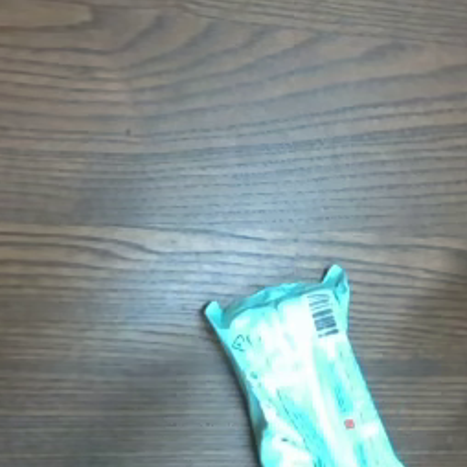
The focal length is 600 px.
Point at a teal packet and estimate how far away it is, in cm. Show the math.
Location: (331, 464)
Edge pixels: (252, 418), (364, 382)
Size in the image = √((364 - 252)² + (418 - 382)²) = 118 px
Real size ≈ 6.2 cm
Depth = focal length · real size / size in the image = 600 · 6.2 / 118 = 31.5 cm
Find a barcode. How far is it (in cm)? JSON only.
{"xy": [318, 298], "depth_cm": 32.1}
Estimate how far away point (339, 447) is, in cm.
31.1
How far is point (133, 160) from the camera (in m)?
0.33
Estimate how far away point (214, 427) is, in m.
0.33
